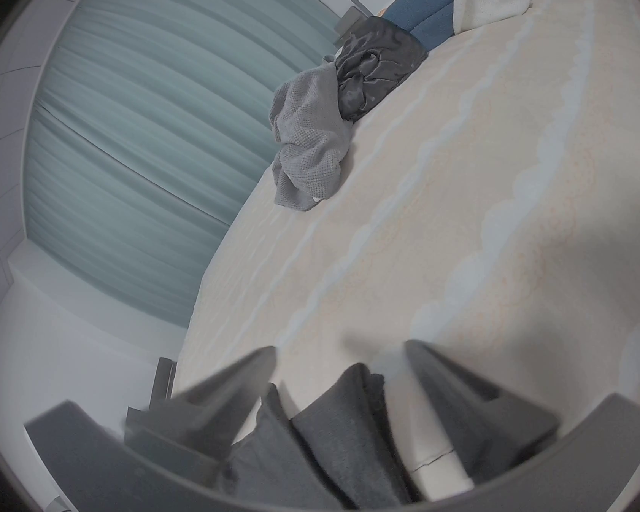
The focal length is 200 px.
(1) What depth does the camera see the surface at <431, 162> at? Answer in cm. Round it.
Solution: It's 11 cm away.
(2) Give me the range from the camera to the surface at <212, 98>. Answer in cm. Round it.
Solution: Around 96 cm.
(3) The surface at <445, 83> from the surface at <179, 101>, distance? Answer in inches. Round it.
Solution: They're about 61 in apart.
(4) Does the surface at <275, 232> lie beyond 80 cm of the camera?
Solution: No
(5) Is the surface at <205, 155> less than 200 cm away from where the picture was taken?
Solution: Yes
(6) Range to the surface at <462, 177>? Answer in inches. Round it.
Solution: 4 in, roughly.
